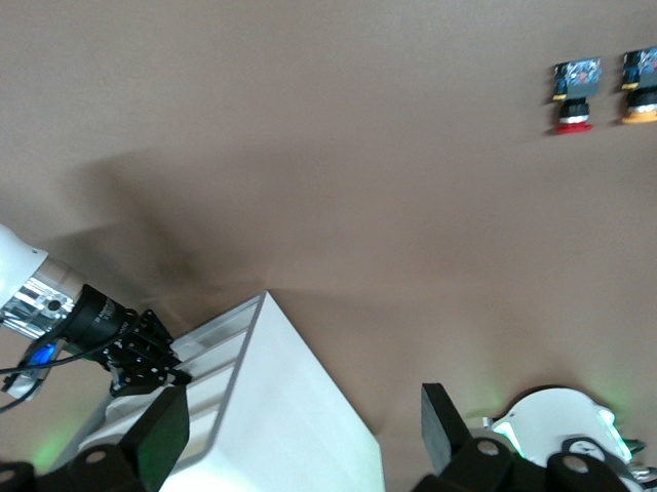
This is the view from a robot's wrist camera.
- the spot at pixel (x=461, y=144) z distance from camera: 0.488 metres
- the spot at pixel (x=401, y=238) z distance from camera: 0.541 metres
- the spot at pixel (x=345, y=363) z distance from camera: 0.628 metres
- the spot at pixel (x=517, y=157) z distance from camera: 0.491 metres
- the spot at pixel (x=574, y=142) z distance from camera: 0.482 metres
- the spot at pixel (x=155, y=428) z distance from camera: 0.120 metres
